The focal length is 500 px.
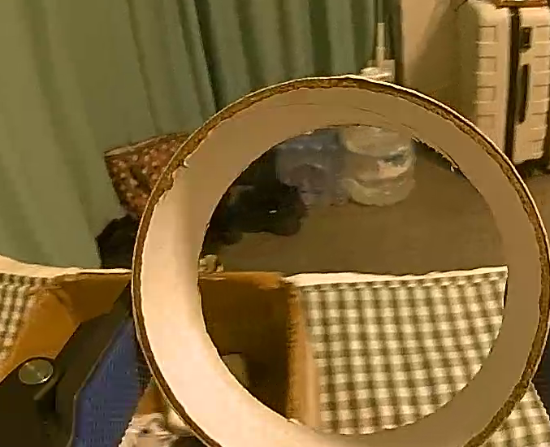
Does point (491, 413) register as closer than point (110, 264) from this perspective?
Yes

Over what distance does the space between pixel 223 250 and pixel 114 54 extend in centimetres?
71.2

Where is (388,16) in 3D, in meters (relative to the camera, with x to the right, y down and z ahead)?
(0.420, -0.770, 1.729)

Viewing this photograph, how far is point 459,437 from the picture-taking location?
89 mm

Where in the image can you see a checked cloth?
(439, 394)

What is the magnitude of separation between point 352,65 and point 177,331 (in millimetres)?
1931

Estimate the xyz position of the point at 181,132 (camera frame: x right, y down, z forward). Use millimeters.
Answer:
(-379, -356, 1967)

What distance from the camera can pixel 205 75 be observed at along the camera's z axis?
6.451ft

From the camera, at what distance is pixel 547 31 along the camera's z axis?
4.176 feet

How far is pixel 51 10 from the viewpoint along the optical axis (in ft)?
3.687

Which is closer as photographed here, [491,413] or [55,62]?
[491,413]

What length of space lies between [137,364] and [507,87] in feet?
5.140

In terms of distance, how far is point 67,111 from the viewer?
1253 millimetres

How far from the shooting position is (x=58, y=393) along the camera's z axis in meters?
0.079

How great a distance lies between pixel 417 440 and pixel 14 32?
3.855 feet

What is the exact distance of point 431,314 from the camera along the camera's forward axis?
47.7 centimetres

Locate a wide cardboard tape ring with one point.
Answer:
[340, 281]

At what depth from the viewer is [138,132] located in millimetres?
1705

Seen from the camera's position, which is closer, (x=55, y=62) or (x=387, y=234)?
(x=55, y=62)
